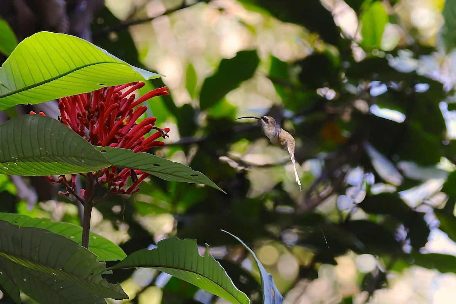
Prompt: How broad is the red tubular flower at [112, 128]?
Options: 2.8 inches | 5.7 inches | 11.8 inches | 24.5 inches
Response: 5.7 inches

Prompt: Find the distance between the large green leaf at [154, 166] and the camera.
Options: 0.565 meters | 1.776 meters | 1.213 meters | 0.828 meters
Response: 0.828 meters

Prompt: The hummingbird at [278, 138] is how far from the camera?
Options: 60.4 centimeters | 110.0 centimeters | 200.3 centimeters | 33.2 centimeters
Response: 110.0 centimeters

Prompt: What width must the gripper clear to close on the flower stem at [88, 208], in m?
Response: 0.009 meters

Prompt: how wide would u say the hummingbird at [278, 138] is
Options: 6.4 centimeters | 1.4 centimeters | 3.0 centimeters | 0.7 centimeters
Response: 3.0 centimeters

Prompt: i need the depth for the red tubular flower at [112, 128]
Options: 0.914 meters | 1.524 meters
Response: 0.914 meters

